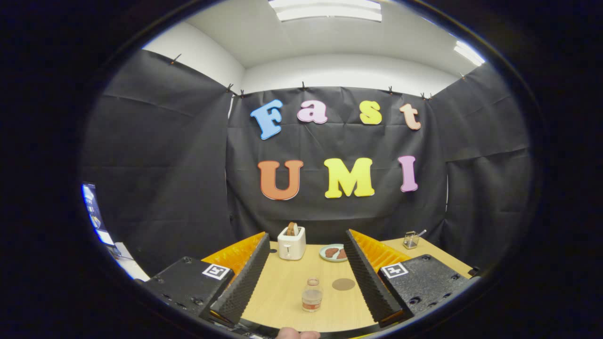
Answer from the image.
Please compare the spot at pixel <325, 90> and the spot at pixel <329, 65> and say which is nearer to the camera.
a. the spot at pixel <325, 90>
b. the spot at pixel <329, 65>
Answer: a. the spot at pixel <325, 90>
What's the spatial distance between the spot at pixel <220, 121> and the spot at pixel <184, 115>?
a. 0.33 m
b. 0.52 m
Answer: a. 0.33 m
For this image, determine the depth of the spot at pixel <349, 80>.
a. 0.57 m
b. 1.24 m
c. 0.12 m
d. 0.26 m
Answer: b. 1.24 m
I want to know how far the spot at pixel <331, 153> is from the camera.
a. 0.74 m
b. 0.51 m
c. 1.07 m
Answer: c. 1.07 m
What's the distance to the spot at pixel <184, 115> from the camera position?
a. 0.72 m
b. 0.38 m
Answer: a. 0.72 m
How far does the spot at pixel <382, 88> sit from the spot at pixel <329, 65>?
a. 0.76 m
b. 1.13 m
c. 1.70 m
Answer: a. 0.76 m
